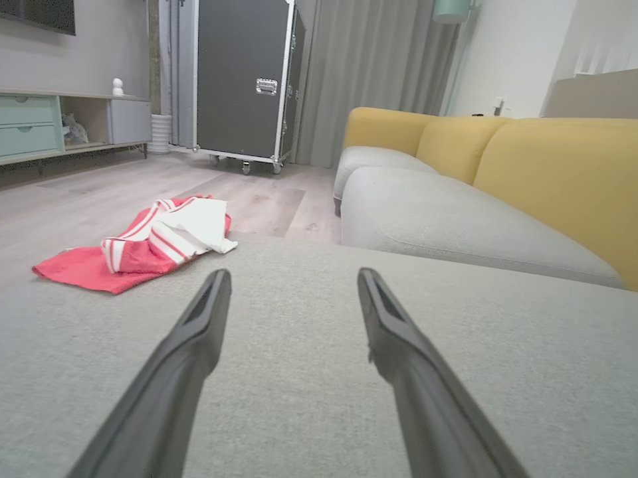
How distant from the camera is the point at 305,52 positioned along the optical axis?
135.42 inches

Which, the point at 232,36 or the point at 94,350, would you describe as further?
the point at 232,36

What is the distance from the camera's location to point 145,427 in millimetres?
55

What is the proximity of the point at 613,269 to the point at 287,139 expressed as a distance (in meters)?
2.637

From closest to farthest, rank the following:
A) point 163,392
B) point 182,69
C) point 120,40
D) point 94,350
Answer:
1. point 163,392
2. point 94,350
3. point 120,40
4. point 182,69

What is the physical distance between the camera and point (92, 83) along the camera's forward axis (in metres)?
2.425

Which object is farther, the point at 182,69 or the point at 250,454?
the point at 182,69

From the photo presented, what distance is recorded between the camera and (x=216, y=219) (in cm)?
41.1

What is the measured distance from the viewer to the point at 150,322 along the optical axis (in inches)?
10.44

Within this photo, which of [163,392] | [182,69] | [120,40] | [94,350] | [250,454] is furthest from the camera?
[182,69]

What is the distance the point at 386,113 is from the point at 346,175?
124.8 centimetres

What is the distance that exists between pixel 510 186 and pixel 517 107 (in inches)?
38.74

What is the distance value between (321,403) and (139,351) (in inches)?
5.63

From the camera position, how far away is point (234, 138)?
264.4 centimetres

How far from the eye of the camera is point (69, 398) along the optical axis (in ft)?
0.625

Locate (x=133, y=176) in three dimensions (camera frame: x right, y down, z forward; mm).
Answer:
(-1280, -432, 2153)

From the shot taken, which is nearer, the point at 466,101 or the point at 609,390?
the point at 609,390

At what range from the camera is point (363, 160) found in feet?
6.303

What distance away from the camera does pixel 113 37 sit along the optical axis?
2570mm

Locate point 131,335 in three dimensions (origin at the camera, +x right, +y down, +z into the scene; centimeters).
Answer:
(-15.2, 7.8, 24.8)

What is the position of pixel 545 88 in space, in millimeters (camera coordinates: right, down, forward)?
(1178, -784, 1777)

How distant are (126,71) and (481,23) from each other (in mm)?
3082

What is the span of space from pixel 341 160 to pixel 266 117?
0.799 m
